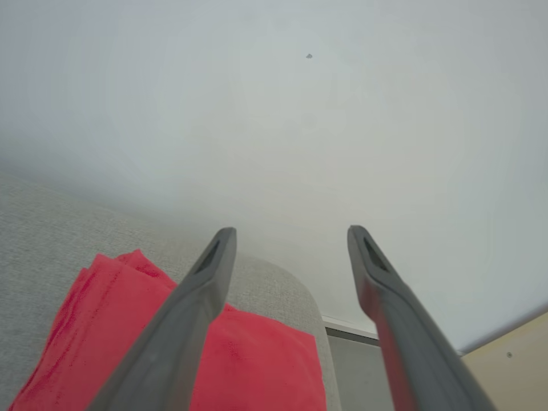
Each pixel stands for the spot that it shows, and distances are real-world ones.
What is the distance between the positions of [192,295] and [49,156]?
43.0 cm

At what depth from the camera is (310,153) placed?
414mm

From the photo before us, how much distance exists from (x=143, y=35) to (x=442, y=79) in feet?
1.21

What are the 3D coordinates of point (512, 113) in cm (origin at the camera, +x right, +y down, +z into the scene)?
(35.8, -13.9, 38.1)

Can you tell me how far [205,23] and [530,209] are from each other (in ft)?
2.18

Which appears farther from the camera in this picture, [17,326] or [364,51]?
[364,51]

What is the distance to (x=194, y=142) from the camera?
39.5 centimetres

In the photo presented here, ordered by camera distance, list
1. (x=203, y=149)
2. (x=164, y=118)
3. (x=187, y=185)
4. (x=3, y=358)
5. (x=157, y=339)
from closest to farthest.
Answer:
(x=157, y=339) < (x=3, y=358) < (x=164, y=118) < (x=203, y=149) < (x=187, y=185)

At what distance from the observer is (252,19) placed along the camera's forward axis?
0.999ft

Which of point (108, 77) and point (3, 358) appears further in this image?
point (108, 77)

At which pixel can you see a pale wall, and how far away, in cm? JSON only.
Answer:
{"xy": [335, 113], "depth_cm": 37.7}

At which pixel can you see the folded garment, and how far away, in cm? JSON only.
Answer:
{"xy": [256, 359], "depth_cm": 22.7}

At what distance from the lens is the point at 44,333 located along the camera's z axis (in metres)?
0.19

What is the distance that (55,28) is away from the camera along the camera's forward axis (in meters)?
0.30

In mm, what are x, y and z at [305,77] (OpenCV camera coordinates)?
(40, -159, 345)

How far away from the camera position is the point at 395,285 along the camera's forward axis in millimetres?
74

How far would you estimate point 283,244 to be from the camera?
53.8 centimetres

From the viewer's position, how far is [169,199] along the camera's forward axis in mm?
455

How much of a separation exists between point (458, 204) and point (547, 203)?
206 millimetres
